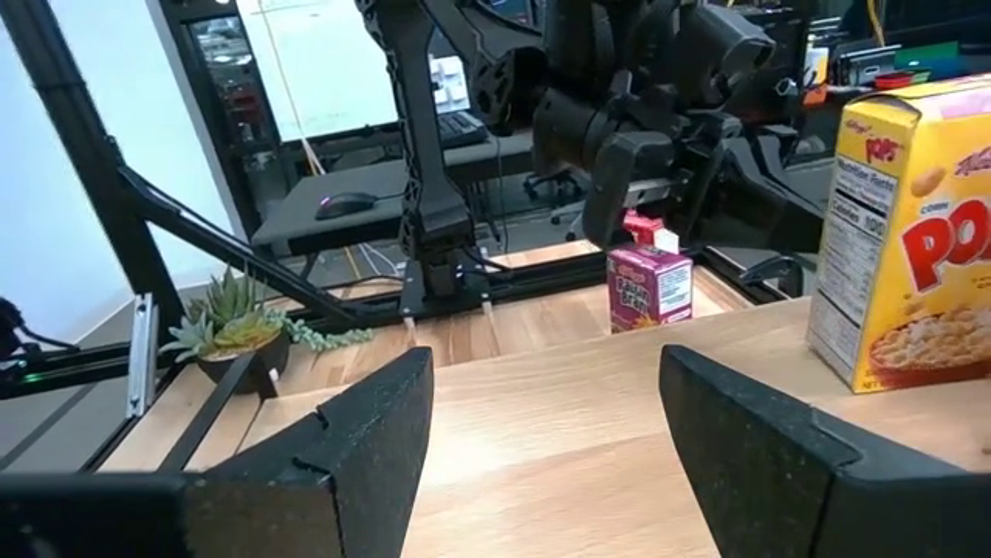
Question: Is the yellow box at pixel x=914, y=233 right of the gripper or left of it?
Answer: Right.

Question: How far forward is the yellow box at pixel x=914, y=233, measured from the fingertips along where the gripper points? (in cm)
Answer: 7.7 cm.

